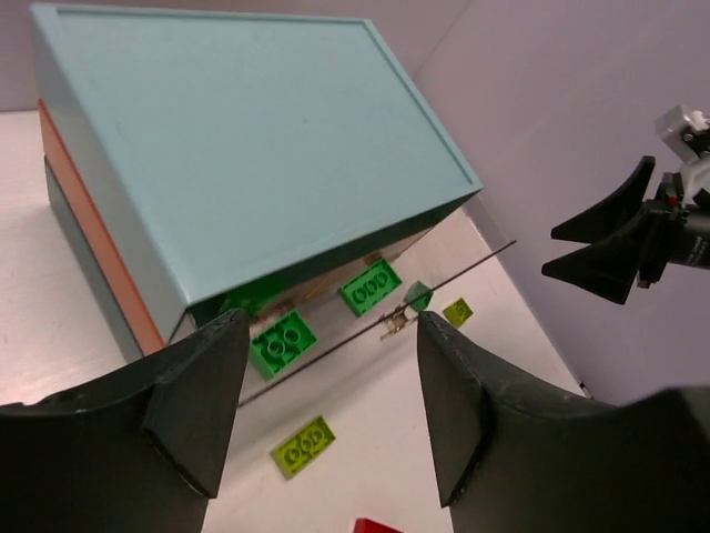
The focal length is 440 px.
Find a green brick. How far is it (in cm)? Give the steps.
Pixel: (371, 288)
Edges: (361, 274), (380, 300)
Span in pixels = sqrt((380 - 361)^2 + (300 - 274)^2) = 32 px
True span: about 3.0 cm
Distance from the camera = focal length * true span / span in pixels = 440 * 3.0 / 32 = 41.2 cm
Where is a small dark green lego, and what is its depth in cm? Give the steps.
Pixel: (286, 339)
Edges: (254, 364), (307, 325)
Span in pixels = sqrt((307 - 254)^2 + (364 - 325)^2) = 66 px
True span: about 5.1 cm
Distance from the camera = focal length * true span / span in pixels = 440 * 5.1 / 66 = 34.0 cm
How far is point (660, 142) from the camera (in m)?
0.616
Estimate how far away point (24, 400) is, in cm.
38.2
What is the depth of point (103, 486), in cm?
6.4
